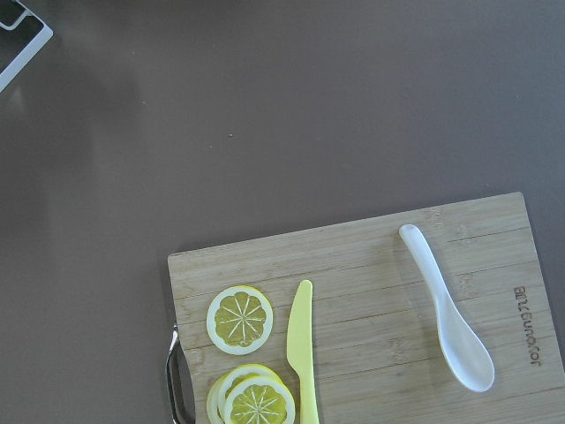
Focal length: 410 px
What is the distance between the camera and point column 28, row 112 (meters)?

~0.399 m

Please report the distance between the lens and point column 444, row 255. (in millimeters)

~369 mm

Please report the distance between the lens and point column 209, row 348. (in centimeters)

~35.8 cm

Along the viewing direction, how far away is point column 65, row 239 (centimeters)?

~38.4 cm

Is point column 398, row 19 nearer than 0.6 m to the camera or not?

yes

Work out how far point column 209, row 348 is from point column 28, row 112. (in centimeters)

~28.7 cm

